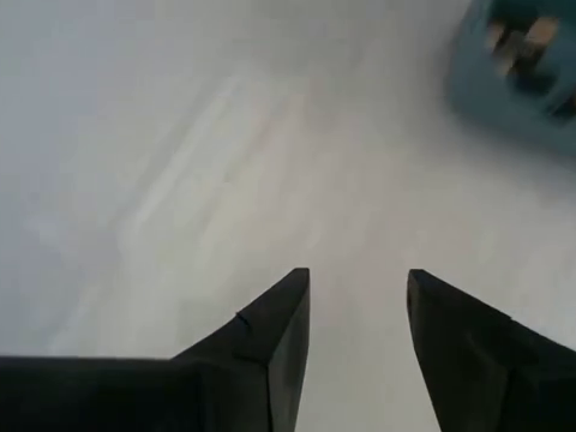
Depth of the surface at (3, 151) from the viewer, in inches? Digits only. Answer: 8.7
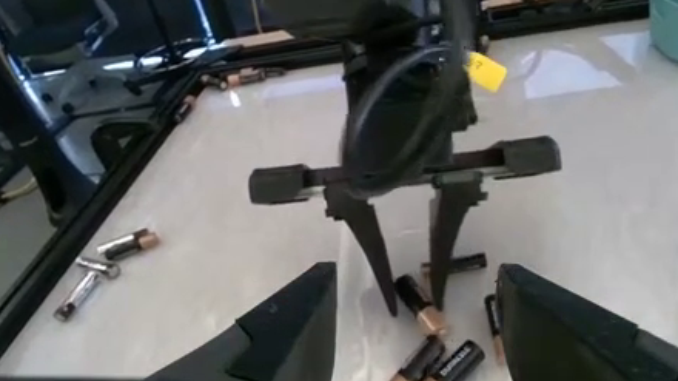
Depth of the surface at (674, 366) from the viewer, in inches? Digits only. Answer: 2.3
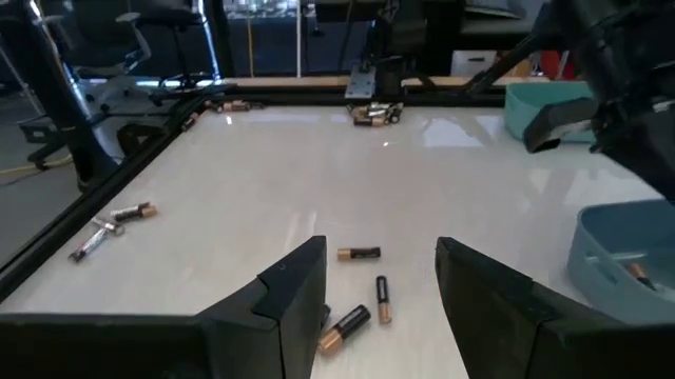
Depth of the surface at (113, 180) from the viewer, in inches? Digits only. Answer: 17.9
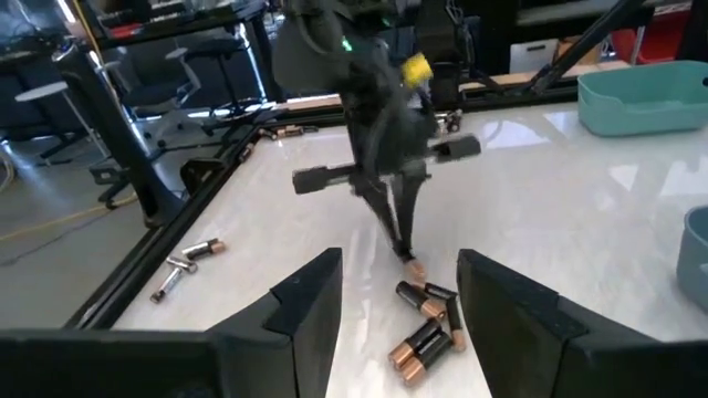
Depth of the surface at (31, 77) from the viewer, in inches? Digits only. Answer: 127.2
